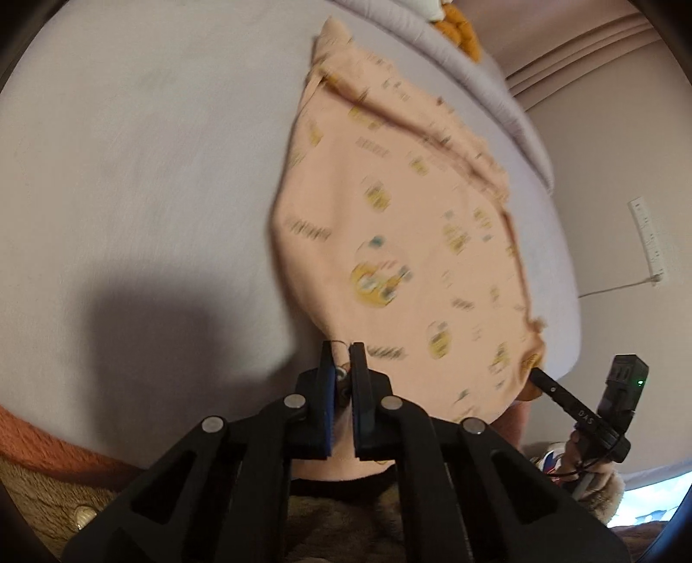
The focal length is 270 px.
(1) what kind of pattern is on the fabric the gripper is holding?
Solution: it has scattered little yellow cartoon-like figures with bits of dark lettering between them.
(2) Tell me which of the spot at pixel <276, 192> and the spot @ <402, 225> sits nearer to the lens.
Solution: The spot at pixel <276, 192>
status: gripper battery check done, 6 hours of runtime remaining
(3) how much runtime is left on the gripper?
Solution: 6 hours
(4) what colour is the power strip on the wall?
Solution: the power strip is white.
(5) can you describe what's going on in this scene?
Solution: a black gripper is pinching the edge of a printed piece of cloth laid out on a pale, padded-looking surface. over on the right, a hand is holding another black device near a plain wall.
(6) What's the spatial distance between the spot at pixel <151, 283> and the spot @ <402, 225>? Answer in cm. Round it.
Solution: ~17 centimeters
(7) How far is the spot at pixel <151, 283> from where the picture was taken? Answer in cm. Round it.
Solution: ~10 centimeters
